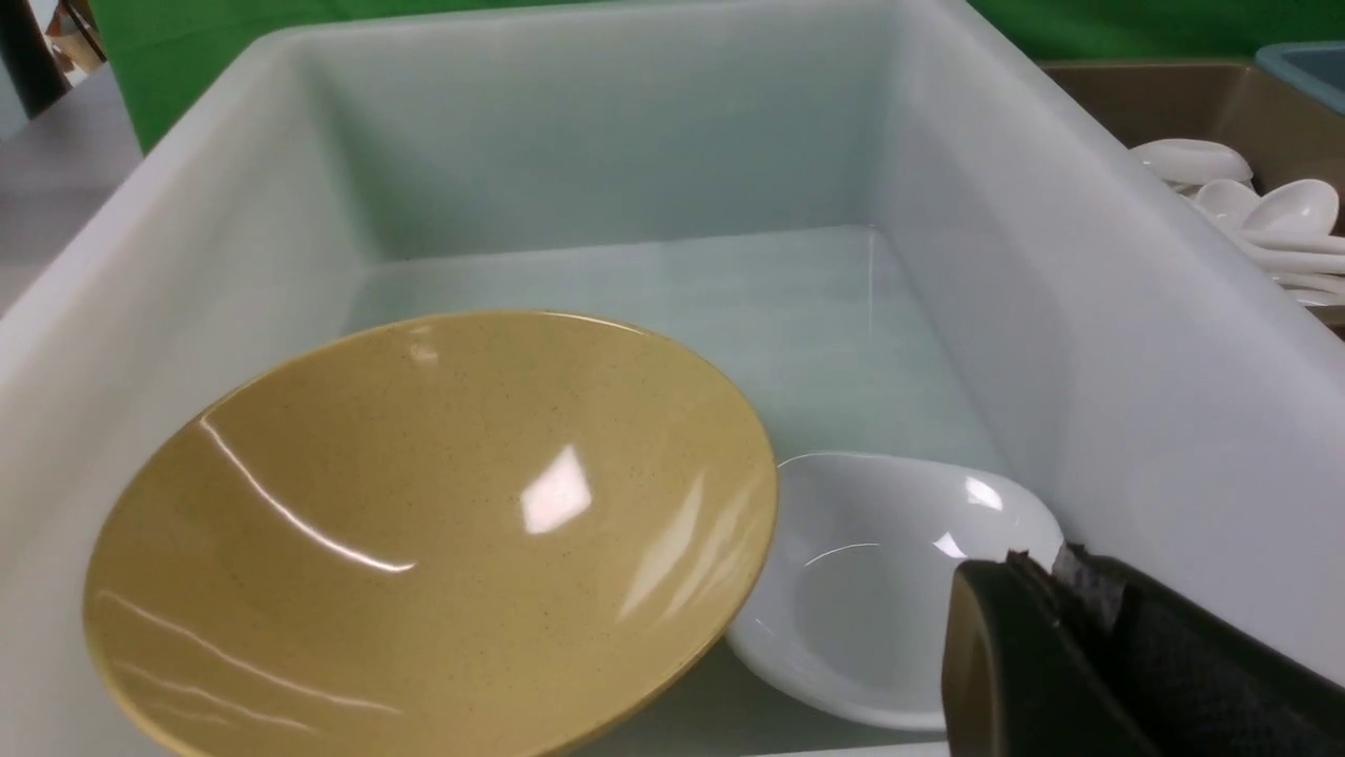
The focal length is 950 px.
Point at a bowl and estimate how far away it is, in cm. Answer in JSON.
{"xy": [432, 548], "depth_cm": 39.3}
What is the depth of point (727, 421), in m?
0.354
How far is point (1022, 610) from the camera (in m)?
0.099
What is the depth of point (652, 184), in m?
0.619
